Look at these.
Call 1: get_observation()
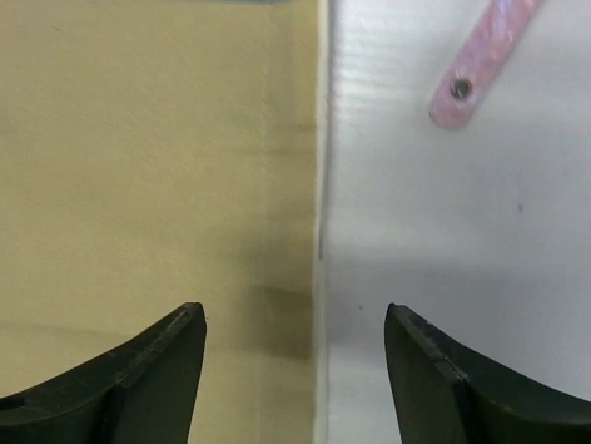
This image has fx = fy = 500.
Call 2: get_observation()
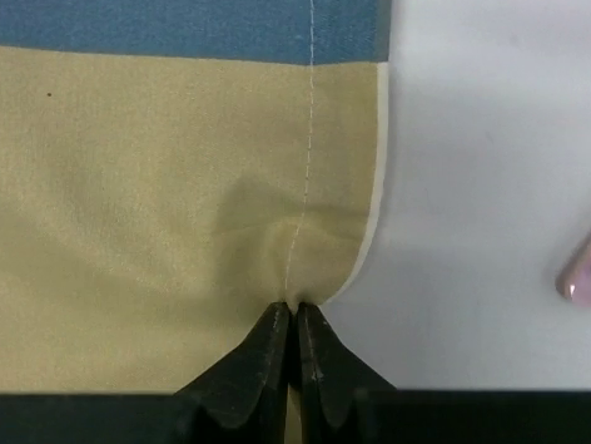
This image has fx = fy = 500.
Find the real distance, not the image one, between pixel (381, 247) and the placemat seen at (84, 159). Approx. 8.8 cm.
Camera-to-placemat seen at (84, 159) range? Approx. 13.8 cm.
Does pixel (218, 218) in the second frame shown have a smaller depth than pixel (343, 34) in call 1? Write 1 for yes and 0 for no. 1
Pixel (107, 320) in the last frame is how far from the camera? Approx. 14.8 cm.
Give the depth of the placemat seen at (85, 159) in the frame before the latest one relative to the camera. Approx. 18.0 cm.
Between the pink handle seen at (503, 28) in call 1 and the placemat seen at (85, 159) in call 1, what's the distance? Approx. 14.8 cm.
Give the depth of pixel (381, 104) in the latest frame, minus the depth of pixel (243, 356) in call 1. -5.2 cm.
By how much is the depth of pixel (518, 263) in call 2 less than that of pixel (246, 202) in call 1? 3.4 cm.
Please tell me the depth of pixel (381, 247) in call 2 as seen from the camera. Approx. 14.3 cm.
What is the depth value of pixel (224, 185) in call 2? Approx. 13.7 cm.
